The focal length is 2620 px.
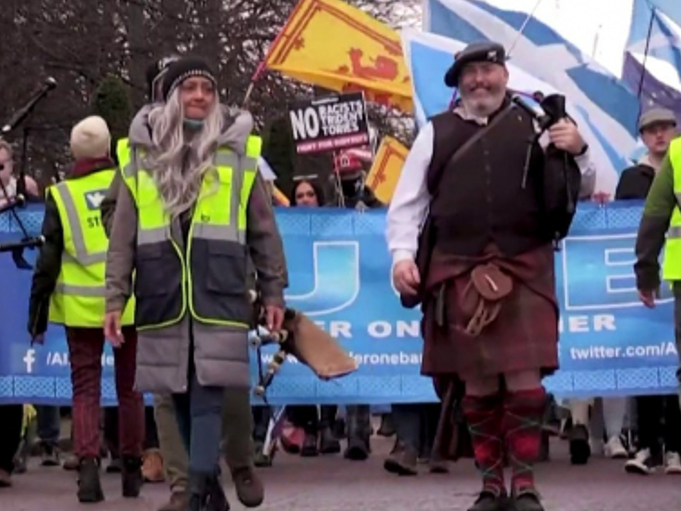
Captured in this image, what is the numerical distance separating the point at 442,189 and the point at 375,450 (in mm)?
9497

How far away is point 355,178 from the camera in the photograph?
64.7ft

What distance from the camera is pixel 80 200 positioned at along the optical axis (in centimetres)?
1322

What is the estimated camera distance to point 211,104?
10148mm

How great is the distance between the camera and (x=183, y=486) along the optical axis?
10840 mm

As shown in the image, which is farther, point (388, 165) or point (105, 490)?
point (388, 165)

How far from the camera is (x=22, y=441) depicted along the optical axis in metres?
16.8

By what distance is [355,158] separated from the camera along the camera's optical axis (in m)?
20.5

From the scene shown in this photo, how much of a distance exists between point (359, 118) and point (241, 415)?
10.3 meters

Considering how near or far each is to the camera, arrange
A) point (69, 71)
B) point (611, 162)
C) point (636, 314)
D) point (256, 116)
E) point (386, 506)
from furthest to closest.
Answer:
point (256, 116)
point (69, 71)
point (611, 162)
point (636, 314)
point (386, 506)

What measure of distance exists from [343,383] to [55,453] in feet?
8.99

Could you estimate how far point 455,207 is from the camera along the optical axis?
10.4 metres

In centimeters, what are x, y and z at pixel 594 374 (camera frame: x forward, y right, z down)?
(1519, 147, 69)

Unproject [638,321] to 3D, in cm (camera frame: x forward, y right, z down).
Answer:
(1517, 173, 38)

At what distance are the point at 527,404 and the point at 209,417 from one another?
1.36 metres

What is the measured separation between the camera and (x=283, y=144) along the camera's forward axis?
35.5 metres

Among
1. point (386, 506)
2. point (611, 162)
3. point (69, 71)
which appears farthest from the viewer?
point (69, 71)

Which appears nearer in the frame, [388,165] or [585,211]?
[585,211]

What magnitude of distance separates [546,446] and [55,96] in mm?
14646

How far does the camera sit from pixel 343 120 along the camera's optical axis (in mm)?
20646

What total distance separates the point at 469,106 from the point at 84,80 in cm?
2117

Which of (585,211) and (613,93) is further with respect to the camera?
(613,93)

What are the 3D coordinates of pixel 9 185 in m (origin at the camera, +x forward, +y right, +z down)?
(16.24, -2.04, -0.43)
